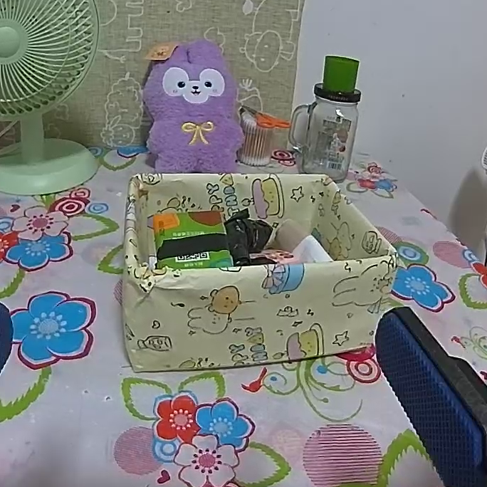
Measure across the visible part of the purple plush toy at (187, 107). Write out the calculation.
Actual size ~ 12.6 cm
Endpoints: (150, 112), (234, 103)
Apparent size = sqrt((234 - 150)**2 + (112 - 103)**2) = 84 px
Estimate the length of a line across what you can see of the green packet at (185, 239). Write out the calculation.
Actual size ~ 5.3 cm
Endpoints: (154, 241), (226, 238)
Apparent size = sqrt((226 - 154)**2 + (241 - 238)**2) = 72 px
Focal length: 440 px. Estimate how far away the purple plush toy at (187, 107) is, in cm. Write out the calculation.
Depth = focal length * actual size / apparent size = 440 * 12.6 / 84 = 66.0 cm
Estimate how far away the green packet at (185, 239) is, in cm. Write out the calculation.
Depth = focal length * actual size / apparent size = 440 * 5.3 / 72 = 32.4 cm
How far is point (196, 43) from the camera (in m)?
0.681
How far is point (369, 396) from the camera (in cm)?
28.9
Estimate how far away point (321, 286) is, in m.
0.288
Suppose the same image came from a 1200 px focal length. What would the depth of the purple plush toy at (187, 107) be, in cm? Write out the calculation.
Depth = focal length * actual size / apparent size = 1200 * 12.6 / 84 = 180.0 cm
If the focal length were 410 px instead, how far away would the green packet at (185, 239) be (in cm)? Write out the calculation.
Depth = focal length * actual size / apparent size = 410 * 5.3 / 72 = 30.2 cm
